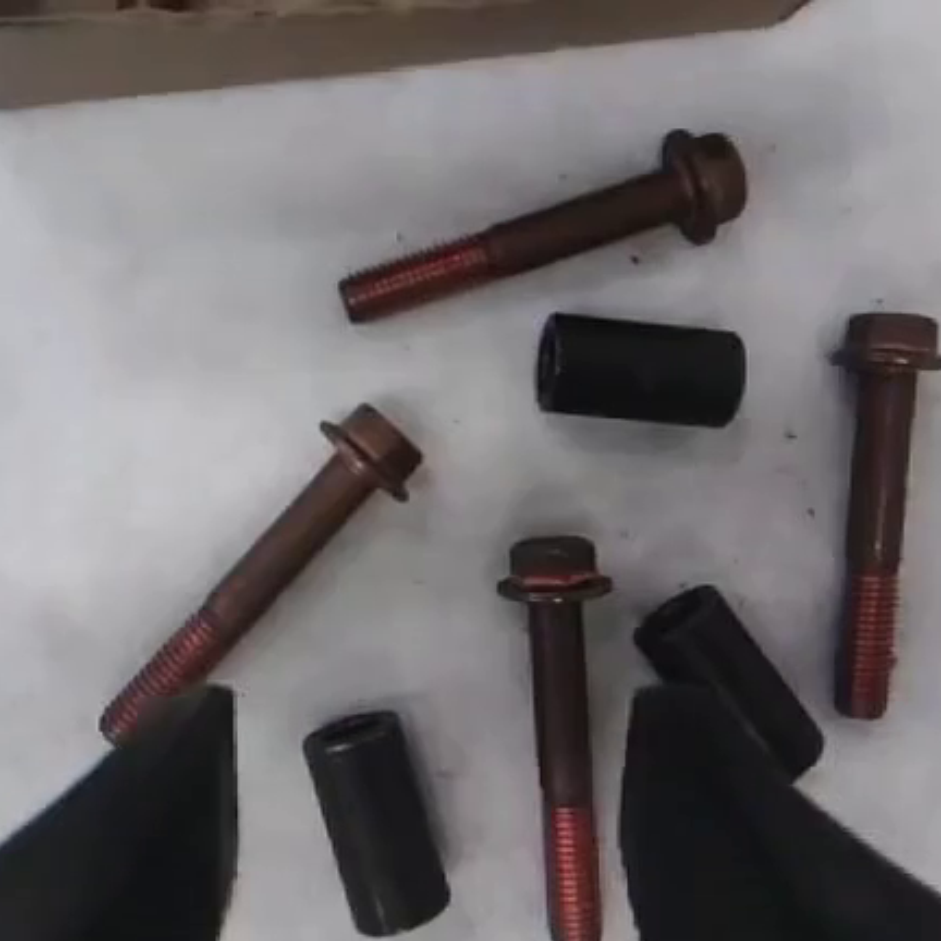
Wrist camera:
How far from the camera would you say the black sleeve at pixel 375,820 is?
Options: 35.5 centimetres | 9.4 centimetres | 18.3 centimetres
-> 18.3 centimetres
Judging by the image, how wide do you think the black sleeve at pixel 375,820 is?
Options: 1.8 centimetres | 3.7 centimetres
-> 1.8 centimetres
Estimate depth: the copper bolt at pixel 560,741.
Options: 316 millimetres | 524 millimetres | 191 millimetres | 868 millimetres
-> 191 millimetres
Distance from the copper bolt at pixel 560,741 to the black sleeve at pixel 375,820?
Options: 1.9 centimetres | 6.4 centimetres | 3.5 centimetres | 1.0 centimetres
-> 3.5 centimetres
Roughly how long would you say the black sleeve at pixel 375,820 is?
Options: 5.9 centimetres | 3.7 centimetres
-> 3.7 centimetres
